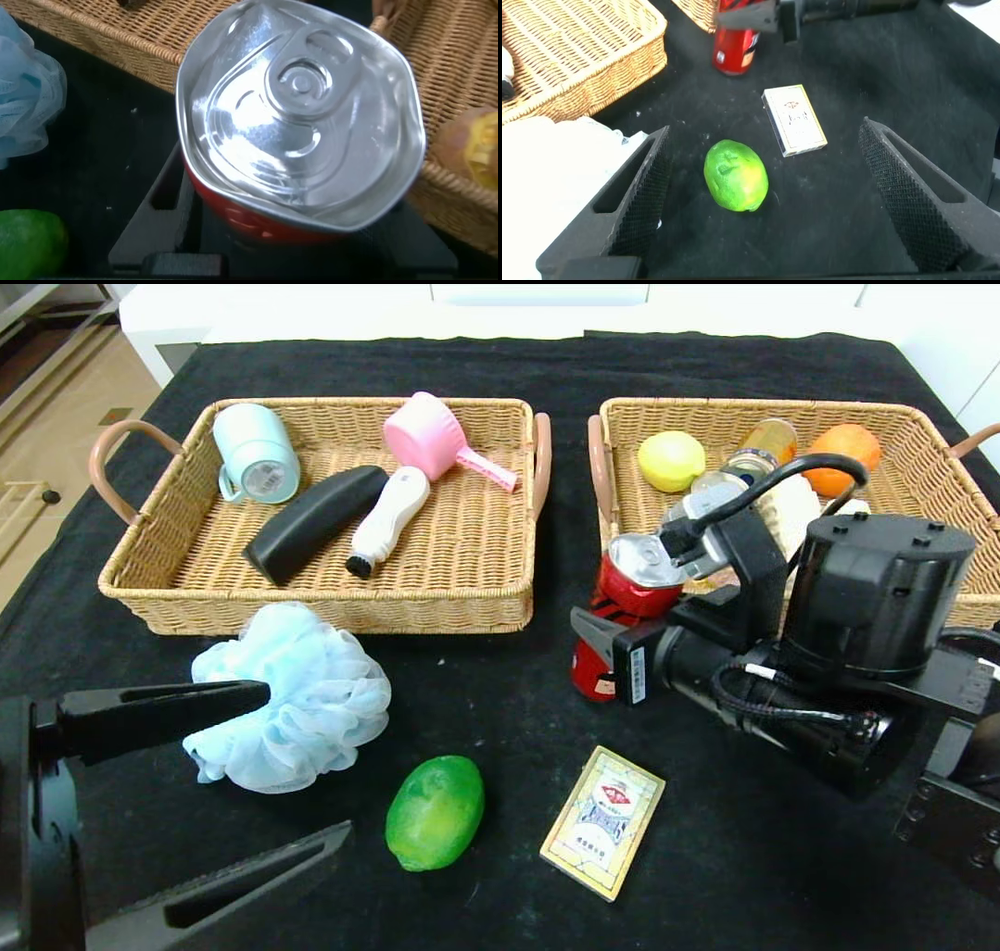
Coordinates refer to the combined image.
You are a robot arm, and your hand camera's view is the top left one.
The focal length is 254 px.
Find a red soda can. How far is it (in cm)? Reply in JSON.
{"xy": [299, 116], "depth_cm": 8.3}
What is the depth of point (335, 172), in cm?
8.0
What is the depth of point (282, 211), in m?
0.073
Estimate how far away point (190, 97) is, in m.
0.089
